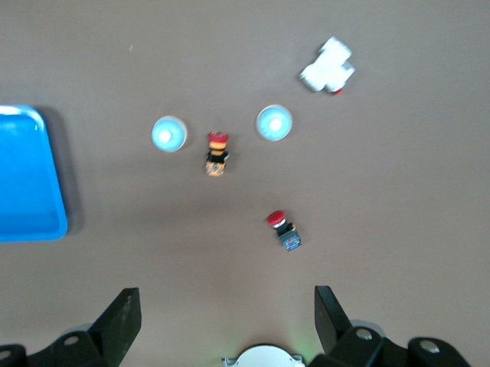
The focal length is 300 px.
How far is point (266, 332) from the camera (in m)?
0.681
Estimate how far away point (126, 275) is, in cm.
64.8
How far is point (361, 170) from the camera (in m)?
0.575
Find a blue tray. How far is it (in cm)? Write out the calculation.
Pixel: (27, 176)
Edges: (34, 108), (34, 240)
Apparent size = 240 - 108 = 132 px
Real size ≈ 26.4 cm
Depth = focal length × real size / apparent size = 300 × 26.4 / 132 = 60.0 cm
